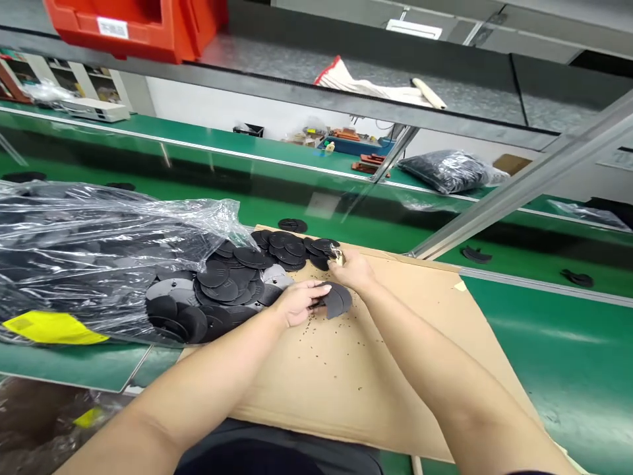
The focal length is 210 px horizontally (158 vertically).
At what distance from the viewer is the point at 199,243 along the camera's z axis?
32.3cm

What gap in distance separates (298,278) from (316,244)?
13.2cm

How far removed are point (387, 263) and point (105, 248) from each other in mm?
579

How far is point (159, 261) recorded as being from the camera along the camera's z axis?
0.943ft

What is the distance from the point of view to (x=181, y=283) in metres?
0.31

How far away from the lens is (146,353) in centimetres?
26.6

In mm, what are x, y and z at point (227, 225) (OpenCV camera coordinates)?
(-158, -29, 343)

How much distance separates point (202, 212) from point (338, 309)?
312 millimetres

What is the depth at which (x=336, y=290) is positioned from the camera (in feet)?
1.24

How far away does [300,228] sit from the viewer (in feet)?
1.98

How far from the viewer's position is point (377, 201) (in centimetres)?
210.6

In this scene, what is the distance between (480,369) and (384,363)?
0.14 metres

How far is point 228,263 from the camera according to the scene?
373 millimetres

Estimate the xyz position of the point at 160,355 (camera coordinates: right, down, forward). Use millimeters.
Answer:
(-227, 230, 268)

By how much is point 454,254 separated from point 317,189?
1208 mm

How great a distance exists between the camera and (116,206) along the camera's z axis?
0.881ft

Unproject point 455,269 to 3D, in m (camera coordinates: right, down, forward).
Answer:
(0.356, 0.112, 0.620)
